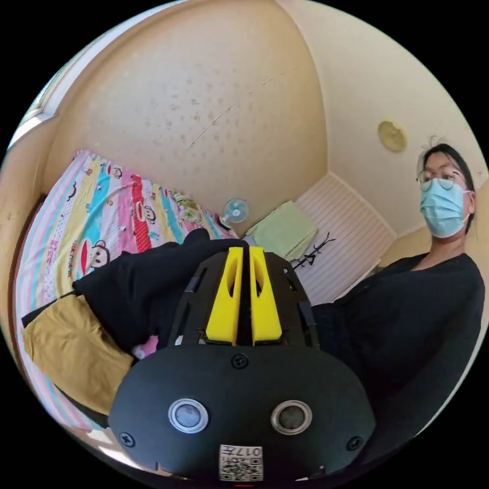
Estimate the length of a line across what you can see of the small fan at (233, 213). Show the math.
Real span ≈ 33.4 cm
Opposite edges: (228, 201), (238, 223)
Span in the image = √((238 − 228)² + (223 − 201)²) = 24 px
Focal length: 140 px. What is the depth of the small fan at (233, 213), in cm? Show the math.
Distance from the camera = focal length × real span / span in the image = 140 × 33.4 / 24 = 194.8 cm
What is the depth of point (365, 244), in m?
2.410
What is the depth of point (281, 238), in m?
2.727
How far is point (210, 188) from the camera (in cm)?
175.3
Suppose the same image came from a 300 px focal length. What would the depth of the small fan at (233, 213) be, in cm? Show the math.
Distance from the camera = focal length × real span / span in the image = 300 × 33.4 / 24 = 417.5 cm
